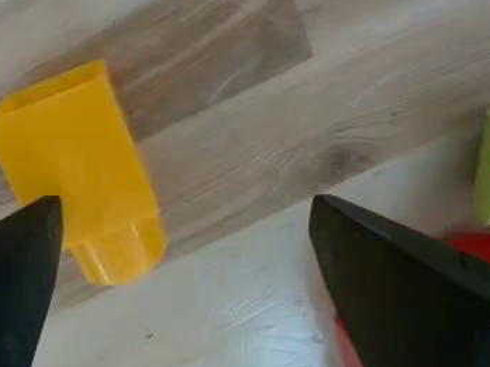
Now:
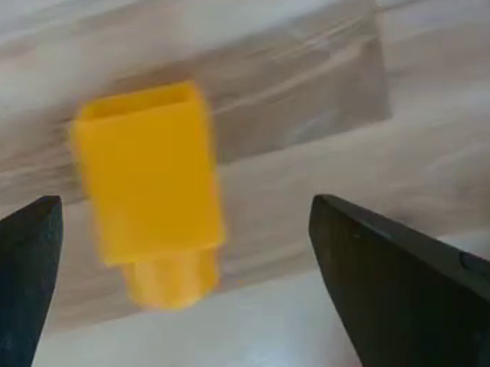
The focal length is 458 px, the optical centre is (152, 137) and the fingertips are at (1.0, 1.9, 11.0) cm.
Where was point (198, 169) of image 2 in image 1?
[120, 144]
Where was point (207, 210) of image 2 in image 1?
[138, 182]
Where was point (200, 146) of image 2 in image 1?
[117, 122]
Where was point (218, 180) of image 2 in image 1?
[143, 151]
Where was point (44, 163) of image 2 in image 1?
out of view
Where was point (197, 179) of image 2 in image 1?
[121, 154]
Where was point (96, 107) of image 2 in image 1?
[11, 101]
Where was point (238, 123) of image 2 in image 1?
[161, 89]
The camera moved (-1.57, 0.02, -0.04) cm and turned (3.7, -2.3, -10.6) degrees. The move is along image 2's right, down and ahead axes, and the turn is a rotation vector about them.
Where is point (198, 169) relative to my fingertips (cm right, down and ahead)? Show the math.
Match in image 1: (120, 144)
Lens distortion: small
Corrected for the turn = (120, 144) rotated by (-3.7, 2.3, 10.6) degrees = (135, 169)
Shift in x = 135 - 198 = -63 px
Pixels from centre = 135 - 152 = -17 px
Depth = (focal length · move right - pixels from centre · move ahead) / shift = (458 · (-1.57) - (-17) · (-0.04)) / (-63) = (-719.06 - 0.68) / (-63) = -719.74 / (-63) = 11.4 cm
Right of the camera = (x - centre x) · depth / focal length = (198 - 152) · 11.4 / 458 = 1.1 cm
Down from the camera = (y - centre y) · depth / focal length = (169 - 137) · 11.4 / 458 = 0.8 cm
Offset = (right, down, depth) - fingertips = (1.1, 0.8, 11.4) - (1.0, 1.9, 11.0) = (0.1, -1.1, 0.4) cm
Would the fingertips close on that exact spot? maybe
